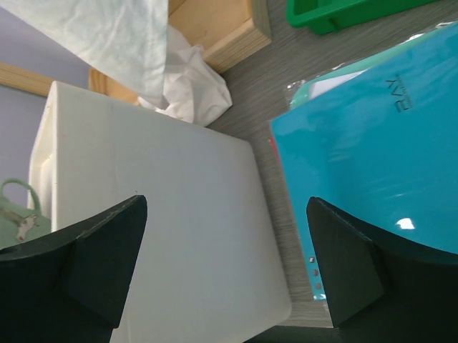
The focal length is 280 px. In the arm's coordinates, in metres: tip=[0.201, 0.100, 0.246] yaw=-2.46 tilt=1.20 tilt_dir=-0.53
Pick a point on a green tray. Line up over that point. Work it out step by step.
Green tray: pixel (325, 16)
Where the gripper would land: (358, 214)
Gap right in the picture ~ -0.008 m
Gap up in the picture ~ 0.227 m
Picture right, in the arm's axes = (cos(yaw), sin(yaw)) = (cos(-2.46), sin(-2.46)) = (-0.777, -0.630)
Picture up, in the arm's axes = (-sin(yaw), cos(yaw)) = (0.630, -0.777)
Move = gap right * picture right + gap up * picture up = -0.008 * (-0.777, -0.630) + 0.227 * (0.630, -0.777) = (0.149, -0.171) m
Target = tip + move = (0.201, 0.100) + (0.149, -0.171) = (0.350, -0.071) m
Length of the move = sqrt(0.149**2 + (-0.171)**2) = 0.227 m
Lined up before the move (within 0.02 m)? 0.227 >= 0.02, so no
